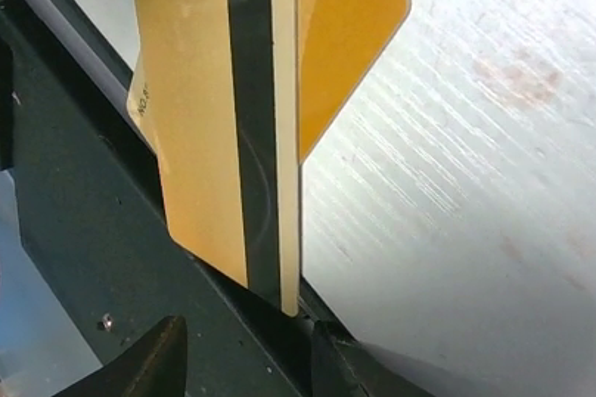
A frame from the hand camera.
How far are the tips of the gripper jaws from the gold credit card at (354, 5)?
Right now, the gold credit card at (354, 5) is 3.3 inches from the gripper tips.
